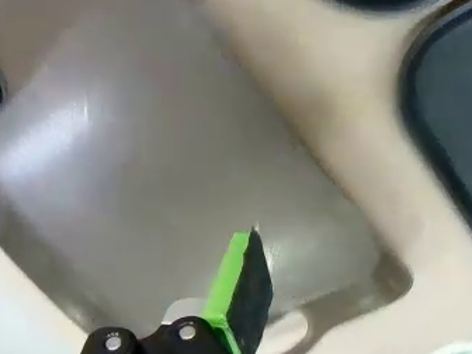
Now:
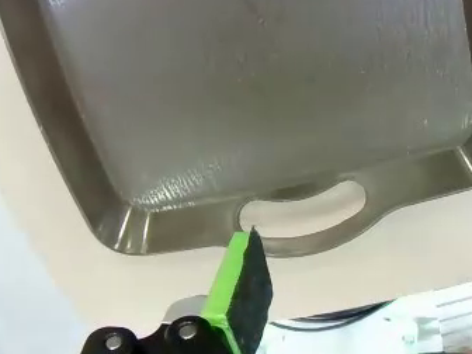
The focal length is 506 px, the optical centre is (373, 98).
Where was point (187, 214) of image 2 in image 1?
hidden
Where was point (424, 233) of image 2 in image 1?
[380, 330]
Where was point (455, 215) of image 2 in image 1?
[400, 313]
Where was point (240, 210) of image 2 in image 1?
hidden
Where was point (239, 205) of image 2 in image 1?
hidden
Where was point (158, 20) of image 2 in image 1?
[115, 240]
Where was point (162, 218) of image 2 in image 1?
out of view
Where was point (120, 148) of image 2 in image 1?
[132, 317]
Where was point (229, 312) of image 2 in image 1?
on the gripper
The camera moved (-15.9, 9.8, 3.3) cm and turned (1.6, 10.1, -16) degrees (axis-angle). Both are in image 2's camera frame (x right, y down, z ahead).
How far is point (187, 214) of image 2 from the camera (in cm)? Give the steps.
Same point in image 1: hidden, so can't triangulate
Depth ≈ 32.4 cm
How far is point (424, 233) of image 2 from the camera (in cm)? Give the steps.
Same point in image 1: (380, 330)
Lens distortion: too large to triangulate
Depth ≈ 36.1 cm
